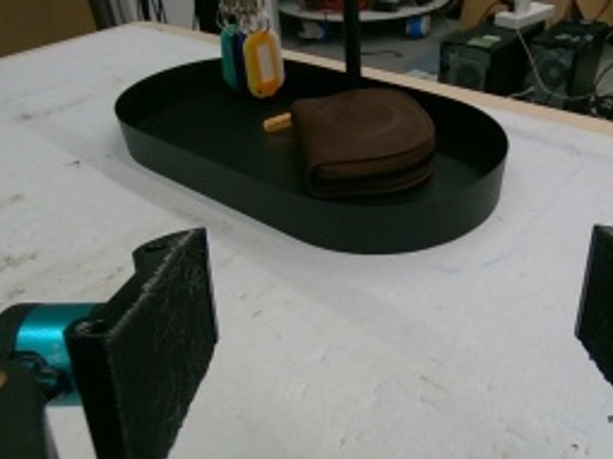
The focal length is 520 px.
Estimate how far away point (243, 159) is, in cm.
36.4
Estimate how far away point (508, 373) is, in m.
0.21
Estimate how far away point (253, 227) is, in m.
0.30
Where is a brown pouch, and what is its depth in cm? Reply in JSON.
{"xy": [364, 126], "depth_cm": 33.0}
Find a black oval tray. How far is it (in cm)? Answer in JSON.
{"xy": [195, 135], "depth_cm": 39.8}
